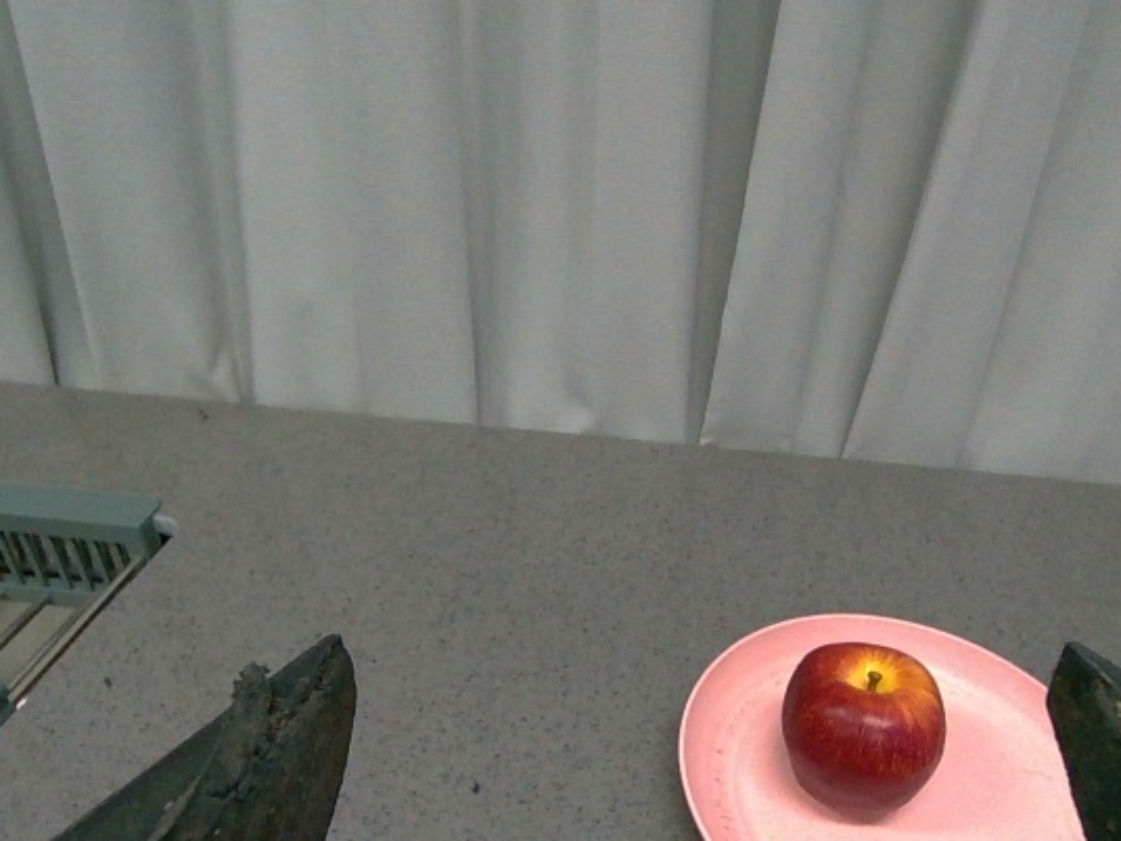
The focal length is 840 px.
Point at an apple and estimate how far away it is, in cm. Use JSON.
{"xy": [862, 706], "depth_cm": 38.4}
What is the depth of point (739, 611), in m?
0.554
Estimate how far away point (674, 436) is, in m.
0.748
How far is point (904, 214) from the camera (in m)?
0.635
